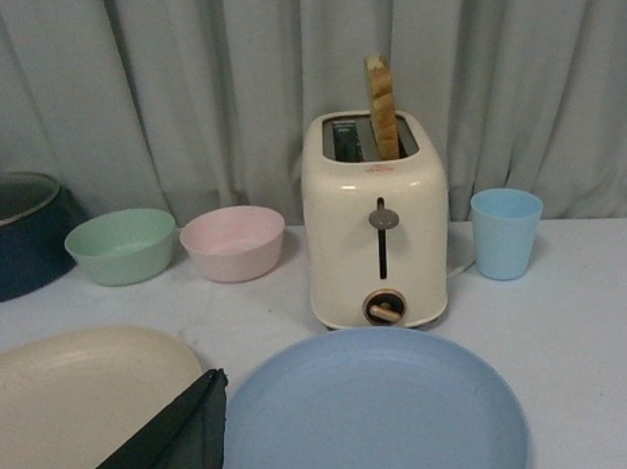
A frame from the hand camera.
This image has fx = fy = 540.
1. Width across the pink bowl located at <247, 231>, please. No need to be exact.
Close to 11 cm.
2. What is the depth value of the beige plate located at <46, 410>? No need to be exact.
44 cm.
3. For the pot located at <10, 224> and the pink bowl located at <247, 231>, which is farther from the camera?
It's the pink bowl.
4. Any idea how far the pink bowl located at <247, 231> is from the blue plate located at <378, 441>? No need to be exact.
Roughly 35 cm.
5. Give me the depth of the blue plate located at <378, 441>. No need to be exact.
It's 40 cm away.
